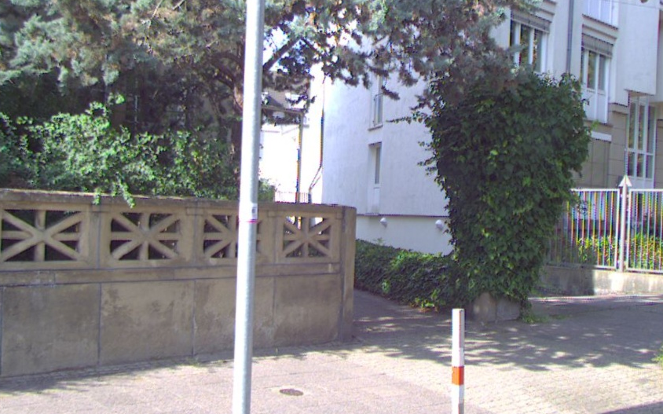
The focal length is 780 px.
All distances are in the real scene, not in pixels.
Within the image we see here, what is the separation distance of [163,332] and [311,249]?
2042 mm

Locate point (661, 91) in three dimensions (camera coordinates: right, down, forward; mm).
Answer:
(11485, -3856, 27745)

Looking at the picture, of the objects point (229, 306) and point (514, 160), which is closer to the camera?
point (229, 306)

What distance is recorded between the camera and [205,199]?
6.98m

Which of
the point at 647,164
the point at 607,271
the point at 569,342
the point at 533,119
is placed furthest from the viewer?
the point at 647,164

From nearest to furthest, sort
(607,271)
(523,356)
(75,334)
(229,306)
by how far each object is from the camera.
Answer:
1. (75,334)
2. (229,306)
3. (523,356)
4. (607,271)

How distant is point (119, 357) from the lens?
20.9 ft

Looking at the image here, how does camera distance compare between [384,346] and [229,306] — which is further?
[384,346]

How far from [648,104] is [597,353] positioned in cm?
2179

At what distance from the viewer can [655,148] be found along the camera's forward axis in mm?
28546

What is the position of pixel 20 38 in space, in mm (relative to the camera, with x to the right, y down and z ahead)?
(-2682, -1393, 6675)

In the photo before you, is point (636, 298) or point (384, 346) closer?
point (384, 346)

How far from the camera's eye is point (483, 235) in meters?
9.88

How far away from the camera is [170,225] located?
700 centimetres

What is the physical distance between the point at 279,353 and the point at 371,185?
21121mm

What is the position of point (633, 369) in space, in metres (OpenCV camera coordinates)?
(2.93, 1.53, 7.64)

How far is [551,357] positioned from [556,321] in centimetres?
258

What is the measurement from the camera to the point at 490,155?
9.70 m

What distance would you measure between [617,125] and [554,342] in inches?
705

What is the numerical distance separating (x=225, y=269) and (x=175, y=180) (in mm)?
956

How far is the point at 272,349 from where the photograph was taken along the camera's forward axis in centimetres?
734

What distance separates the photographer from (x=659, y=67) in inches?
1032

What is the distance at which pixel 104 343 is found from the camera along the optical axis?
6301mm
